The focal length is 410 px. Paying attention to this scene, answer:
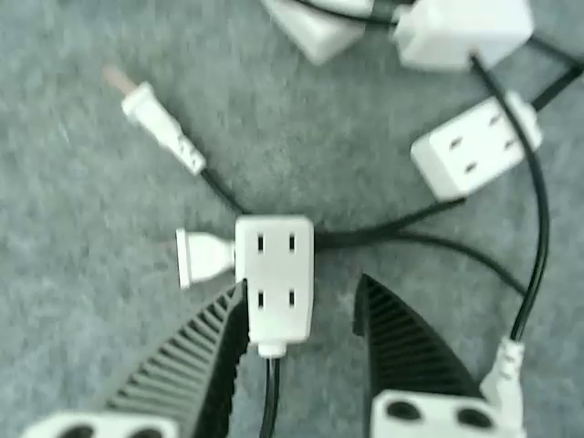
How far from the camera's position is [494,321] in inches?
7.49

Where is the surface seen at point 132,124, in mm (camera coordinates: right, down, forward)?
(-63, -38, 173)

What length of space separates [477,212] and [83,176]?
169 millimetres

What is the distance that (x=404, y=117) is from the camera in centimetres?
18.1

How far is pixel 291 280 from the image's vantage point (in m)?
0.163

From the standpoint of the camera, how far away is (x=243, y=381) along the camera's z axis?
7.24 inches

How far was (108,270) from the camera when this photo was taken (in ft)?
0.586

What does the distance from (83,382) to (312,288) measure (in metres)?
0.110

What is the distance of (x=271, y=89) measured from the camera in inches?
6.83

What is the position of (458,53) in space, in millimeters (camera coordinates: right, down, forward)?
(73, -68, 174)

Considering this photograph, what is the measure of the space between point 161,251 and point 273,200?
53 mm

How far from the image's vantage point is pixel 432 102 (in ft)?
0.595

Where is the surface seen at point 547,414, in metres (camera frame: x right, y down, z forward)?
(0.126, 0.095, 0.197)

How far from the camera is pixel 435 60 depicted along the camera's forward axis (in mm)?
177

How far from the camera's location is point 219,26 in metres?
0.172

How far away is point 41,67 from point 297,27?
0.106 m

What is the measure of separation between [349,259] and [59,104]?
0.138 m

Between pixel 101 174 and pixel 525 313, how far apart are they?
0.191m
